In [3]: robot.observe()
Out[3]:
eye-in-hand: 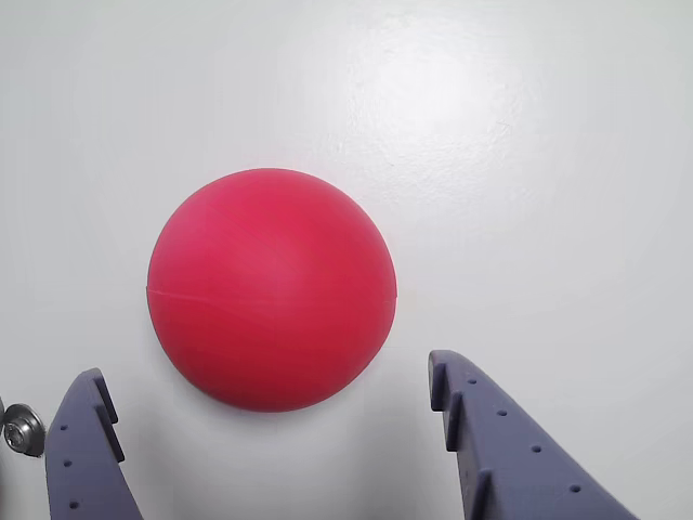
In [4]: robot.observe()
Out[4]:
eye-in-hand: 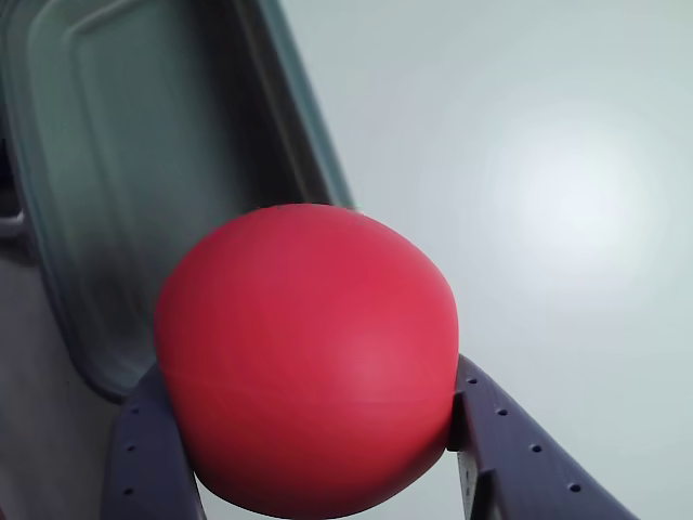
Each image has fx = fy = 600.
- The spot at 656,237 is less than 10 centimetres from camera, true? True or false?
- False.
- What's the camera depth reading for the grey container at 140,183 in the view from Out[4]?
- 25.5 centimetres.
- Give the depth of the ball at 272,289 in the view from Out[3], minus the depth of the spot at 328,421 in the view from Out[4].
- 3.2 centimetres.
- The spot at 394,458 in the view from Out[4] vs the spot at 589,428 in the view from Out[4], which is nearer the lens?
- The spot at 394,458 in the view from Out[4].
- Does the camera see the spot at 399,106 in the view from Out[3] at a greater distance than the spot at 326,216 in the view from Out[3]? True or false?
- True.
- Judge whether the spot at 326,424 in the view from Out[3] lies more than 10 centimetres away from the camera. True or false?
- True.
